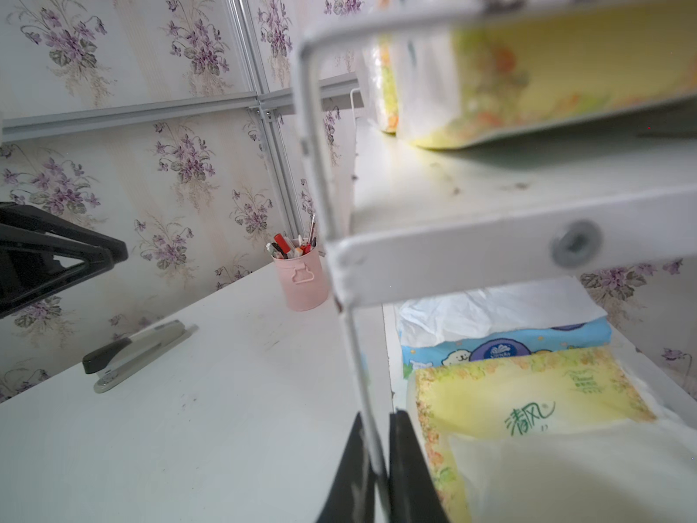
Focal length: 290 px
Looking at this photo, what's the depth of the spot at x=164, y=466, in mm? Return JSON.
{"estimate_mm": 398}
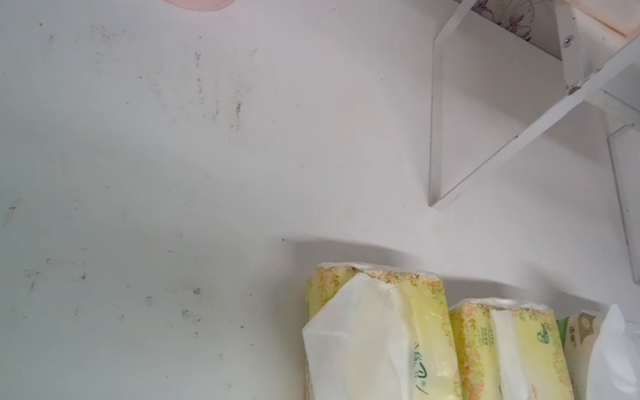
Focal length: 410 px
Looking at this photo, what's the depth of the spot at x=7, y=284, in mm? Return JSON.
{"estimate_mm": 243}
